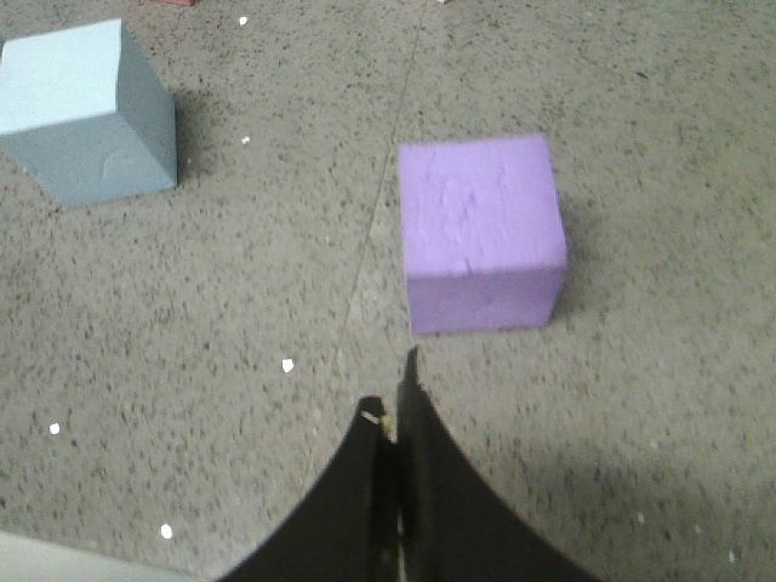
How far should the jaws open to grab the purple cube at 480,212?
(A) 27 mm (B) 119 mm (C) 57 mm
C
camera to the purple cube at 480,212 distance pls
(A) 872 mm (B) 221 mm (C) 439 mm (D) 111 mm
B
